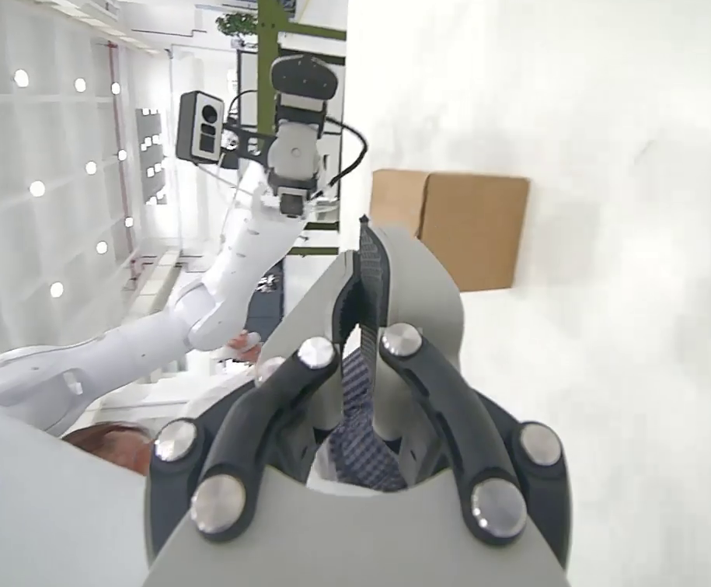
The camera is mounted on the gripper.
For the spot at column 173, row 387 and the spot at column 114, row 292, whose distance to the camera is larger?

The spot at column 114, row 292.

For this image, determine the depth of the spot at column 663, row 39.

132 mm.

the depth at the spot at column 409, row 298?

96 mm.

how far away is the spot at column 193, row 515 from the camera in this shot

60 mm.

From where the camera sits, does the spot at column 380, row 340 lie nearer than the spot at column 521, row 511?

No.

distance the spot at column 663, row 39 and the spot at column 173, row 387

5337 mm.

Distance, the spot at column 521, row 511 to the spot at column 114, row 292?

7055 mm.

